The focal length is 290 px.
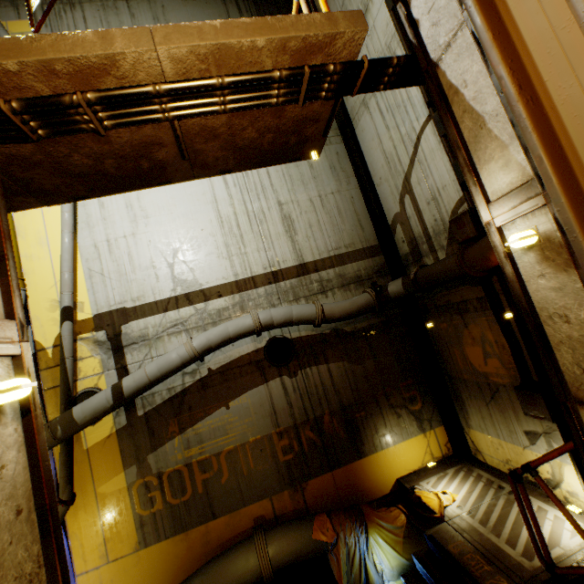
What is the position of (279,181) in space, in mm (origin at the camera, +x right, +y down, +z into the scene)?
(-369, -3322, 8750)

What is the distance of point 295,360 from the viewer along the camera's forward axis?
7.84 metres

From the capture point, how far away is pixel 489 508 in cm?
575

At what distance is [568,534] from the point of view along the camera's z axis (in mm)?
4746

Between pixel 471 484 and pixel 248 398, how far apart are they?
5483mm

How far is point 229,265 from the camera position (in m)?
8.05

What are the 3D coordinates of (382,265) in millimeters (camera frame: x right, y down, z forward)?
(2721, -807, 8750)

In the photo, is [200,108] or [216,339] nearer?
[200,108]

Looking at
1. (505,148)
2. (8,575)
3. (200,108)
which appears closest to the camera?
(8,575)

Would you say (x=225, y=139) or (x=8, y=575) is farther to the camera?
(x=225, y=139)

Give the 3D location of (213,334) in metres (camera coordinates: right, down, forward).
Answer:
(-1.75, 0.94, 6.48)

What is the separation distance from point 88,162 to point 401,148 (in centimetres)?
660

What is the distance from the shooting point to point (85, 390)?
22.6 feet

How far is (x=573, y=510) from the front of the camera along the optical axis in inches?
201

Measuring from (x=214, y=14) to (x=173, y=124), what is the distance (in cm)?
958

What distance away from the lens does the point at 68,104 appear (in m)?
2.62

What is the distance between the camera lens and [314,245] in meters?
8.54

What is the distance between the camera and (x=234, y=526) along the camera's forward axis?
6.91 meters

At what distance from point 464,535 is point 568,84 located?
22.6 feet

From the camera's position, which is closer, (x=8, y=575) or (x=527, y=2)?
(x=8, y=575)

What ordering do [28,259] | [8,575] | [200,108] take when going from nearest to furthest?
[8,575], [200,108], [28,259]

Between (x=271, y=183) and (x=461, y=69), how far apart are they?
676 centimetres

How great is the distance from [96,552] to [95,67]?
29.5 feet
